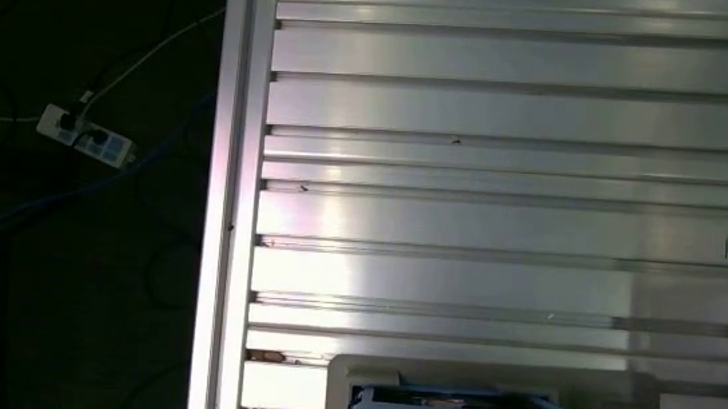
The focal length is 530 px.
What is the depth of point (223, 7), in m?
1.280
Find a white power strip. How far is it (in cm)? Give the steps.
Location: (116, 151)
Edges: (42, 117), (133, 158)
Apparent span = sqrt((133 - 42)^2 + (158 - 117)^2) = 100 px
Real span: about 24.6 cm
Depth = focal length * real span / apparent span = 530 * 24.6 / 100 = 130.4 cm
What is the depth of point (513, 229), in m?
0.364
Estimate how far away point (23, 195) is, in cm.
124.5
